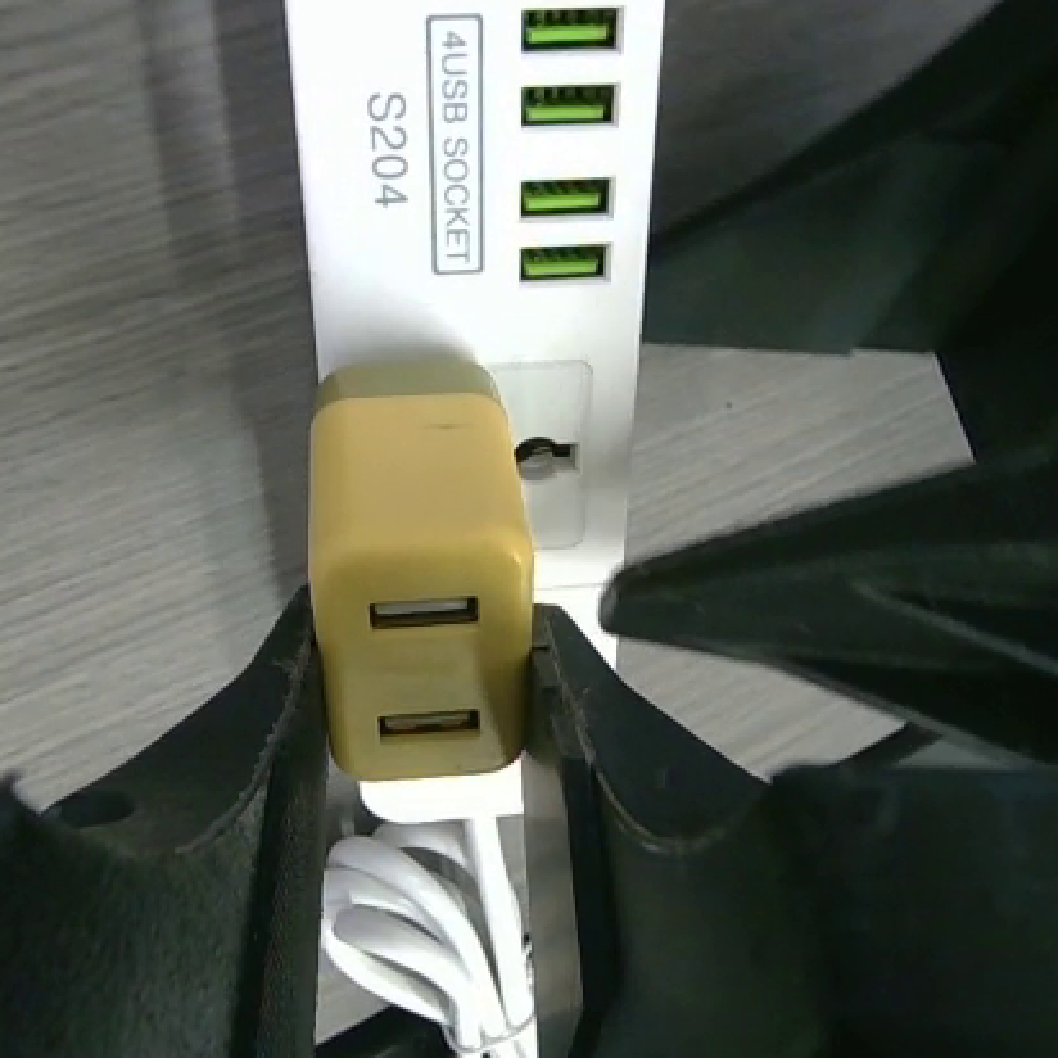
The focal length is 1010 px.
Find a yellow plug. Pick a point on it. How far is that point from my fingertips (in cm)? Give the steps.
Where the fingertips would meet: at (439, 607), depth ≈ 14.9 cm
Yellow plug: at (422, 548), depth ≈ 11.5 cm
Forward = object depth - fingertip depth = 11.5 - 14.9 = -3.4 cm
Right of the fingertips ≈ -0.1 cm
Down from the fingertips ≈ -1.1 cm
Straight-line distance = √(forward² + right² + down²) = √((-3.4)² + (-0.1)² + (-1.1)²) = 3.6 cm
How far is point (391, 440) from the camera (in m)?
0.127
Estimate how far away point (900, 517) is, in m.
0.133
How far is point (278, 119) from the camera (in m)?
0.159
